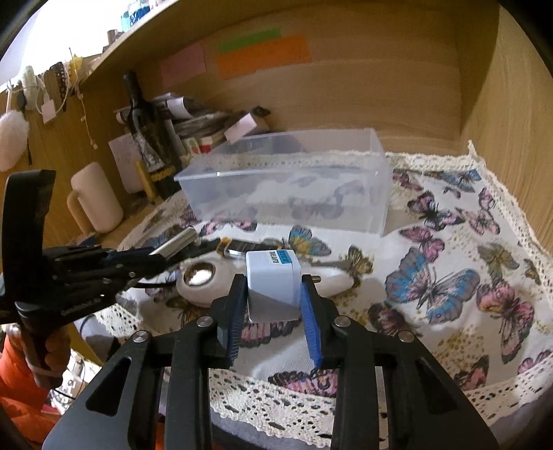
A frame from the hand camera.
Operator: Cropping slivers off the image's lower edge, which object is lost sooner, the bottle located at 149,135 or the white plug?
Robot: The white plug.
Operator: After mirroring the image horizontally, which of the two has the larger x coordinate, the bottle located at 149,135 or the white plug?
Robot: The bottle.
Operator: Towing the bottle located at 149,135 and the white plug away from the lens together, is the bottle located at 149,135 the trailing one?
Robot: No.
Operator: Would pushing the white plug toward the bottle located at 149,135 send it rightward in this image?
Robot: No.
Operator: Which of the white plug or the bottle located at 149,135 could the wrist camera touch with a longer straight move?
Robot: The bottle.
